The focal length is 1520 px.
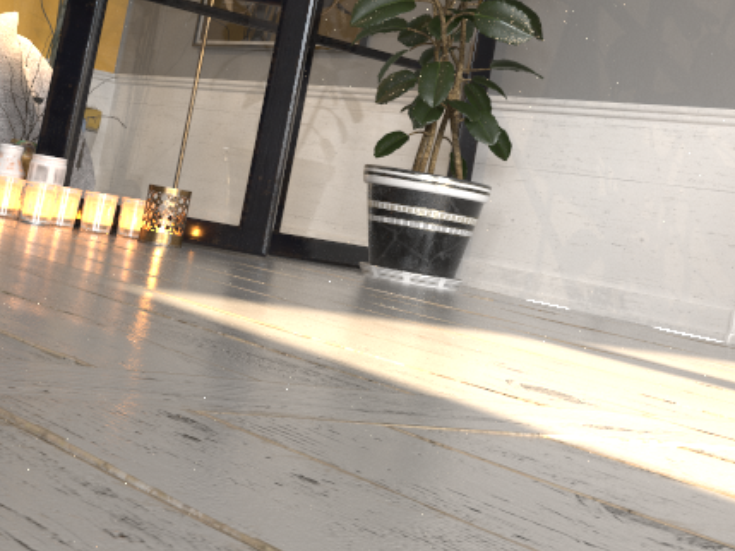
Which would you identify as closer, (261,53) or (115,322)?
(115,322)

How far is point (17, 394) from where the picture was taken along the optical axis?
100 cm

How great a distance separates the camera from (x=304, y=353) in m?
1.60

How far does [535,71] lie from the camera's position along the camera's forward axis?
15.0 feet

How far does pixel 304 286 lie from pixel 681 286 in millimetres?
1414

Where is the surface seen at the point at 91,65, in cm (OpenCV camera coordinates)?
(-71, -54, 397)

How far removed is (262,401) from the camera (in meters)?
1.16

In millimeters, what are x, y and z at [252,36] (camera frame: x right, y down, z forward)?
(-295, -612, 3894)

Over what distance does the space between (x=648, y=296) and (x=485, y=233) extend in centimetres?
75

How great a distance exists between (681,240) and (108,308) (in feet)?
8.30

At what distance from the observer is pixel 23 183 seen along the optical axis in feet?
12.4

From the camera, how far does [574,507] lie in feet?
3.04

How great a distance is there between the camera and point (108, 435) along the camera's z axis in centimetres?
90

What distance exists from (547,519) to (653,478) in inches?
9.9

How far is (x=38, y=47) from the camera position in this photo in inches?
264

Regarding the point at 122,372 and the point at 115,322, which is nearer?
the point at 122,372

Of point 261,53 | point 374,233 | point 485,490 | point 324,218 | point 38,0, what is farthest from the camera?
point 38,0

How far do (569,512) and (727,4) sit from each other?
130 inches

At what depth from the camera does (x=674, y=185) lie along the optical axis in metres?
4.05

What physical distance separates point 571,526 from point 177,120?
10.4 feet

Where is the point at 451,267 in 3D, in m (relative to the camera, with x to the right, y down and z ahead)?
(0.23, -0.02, 4.13)

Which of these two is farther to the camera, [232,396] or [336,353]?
[336,353]

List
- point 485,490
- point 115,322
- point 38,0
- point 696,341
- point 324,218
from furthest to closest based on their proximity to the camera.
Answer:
point 38,0 > point 324,218 > point 696,341 > point 115,322 > point 485,490
